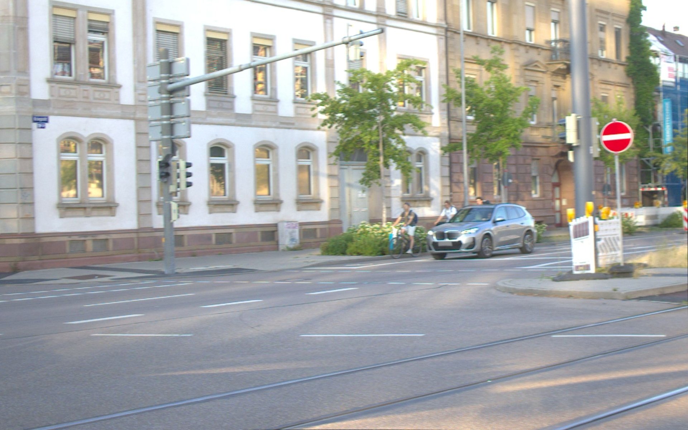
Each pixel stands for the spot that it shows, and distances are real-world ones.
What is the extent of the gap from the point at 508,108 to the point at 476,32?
7640 millimetres

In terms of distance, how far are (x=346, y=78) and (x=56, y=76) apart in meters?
14.5

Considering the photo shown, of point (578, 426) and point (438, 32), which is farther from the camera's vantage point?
point (438, 32)

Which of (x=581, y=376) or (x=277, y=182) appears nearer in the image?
(x=581, y=376)

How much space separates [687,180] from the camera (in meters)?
71.0

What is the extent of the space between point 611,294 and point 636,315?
206 cm

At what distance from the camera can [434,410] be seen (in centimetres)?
894

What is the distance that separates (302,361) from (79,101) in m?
25.6

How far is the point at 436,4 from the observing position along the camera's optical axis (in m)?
52.7

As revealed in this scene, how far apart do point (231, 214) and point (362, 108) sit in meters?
5.89

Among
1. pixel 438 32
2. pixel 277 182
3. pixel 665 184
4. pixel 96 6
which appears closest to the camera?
pixel 96 6

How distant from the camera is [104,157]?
123 feet

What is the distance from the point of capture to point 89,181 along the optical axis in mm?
36843

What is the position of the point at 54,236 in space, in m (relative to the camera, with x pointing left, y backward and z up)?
(8.29, -35.47, -0.73)

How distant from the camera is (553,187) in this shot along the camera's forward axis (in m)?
61.0

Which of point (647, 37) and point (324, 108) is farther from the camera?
point (647, 37)

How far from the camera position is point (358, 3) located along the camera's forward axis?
48.1 m

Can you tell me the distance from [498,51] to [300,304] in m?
38.9

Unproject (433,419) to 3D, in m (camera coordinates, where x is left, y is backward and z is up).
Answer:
(-0.64, -8.59, -1.45)

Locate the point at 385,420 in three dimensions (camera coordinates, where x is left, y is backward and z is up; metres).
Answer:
(-0.31, -8.58, -1.45)

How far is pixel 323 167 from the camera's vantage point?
152 ft

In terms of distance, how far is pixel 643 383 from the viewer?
9.97 metres

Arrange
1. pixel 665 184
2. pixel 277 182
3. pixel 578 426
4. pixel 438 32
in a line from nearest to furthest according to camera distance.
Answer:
pixel 578 426
pixel 277 182
pixel 438 32
pixel 665 184
